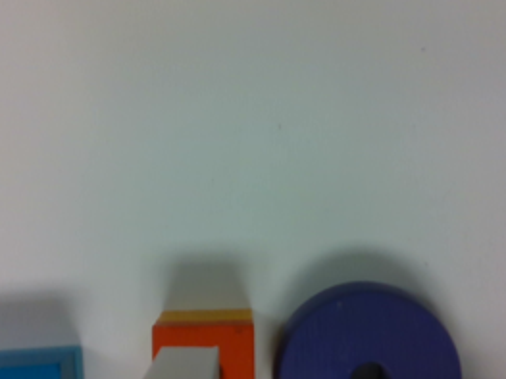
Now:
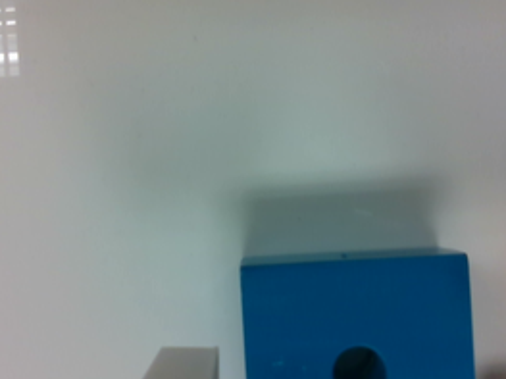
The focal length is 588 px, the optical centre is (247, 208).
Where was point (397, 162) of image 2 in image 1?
[47, 277]
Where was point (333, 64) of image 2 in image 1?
out of view
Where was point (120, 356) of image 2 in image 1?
out of view
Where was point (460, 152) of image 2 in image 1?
[97, 269]
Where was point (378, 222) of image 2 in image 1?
[32, 326]
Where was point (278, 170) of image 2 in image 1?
out of view
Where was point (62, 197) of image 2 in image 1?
out of view
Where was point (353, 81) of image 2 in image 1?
[9, 213]
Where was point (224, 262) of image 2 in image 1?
out of view
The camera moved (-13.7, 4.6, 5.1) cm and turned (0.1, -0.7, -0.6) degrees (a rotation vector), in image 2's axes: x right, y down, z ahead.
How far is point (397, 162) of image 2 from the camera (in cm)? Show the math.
Match in image 1: (47, 277)
Lens distortion: small
With the camera's turn undone = (47, 277) rotated by (-0.1, 0.7, 0.6) degrees = (54, 276)
Parallax in x = 54 − 397 = -343 px
Pixels from centre = 54 − 247 = -193 px
Depth = (focal length × move right − pixels from centre × move ahead) ÷ parallax = (588 × (-13.7) − (-193) × 5.1) ÷ (-343) = (-8055.6 − (-984.3)) ÷ (-343) = -7071.3 ÷ (-343) = 20.6 cm
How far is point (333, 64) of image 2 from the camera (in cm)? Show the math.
Match in image 1: out of view, so can't triangulate
Depth ≈ 20.8 cm
